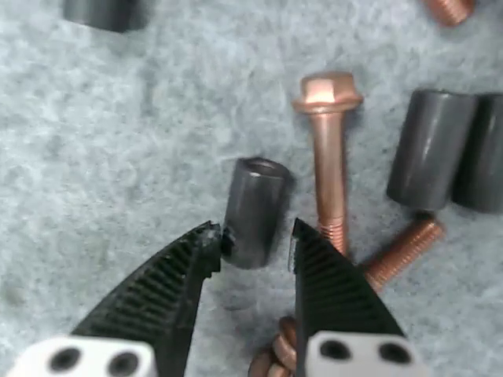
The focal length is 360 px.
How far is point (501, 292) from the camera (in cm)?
13.0
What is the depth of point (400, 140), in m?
0.112
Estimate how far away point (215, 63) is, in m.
0.114
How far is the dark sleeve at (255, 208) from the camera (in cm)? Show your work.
Real size ≈ 3.8 cm
Edges: (240, 267), (268, 160)
Apparent size = √((268 - 240)² + (267 - 160)²) = 111 px
Distance = focal length × real size / apparent size = 360 × 3.8 / 111 = 12.3 cm
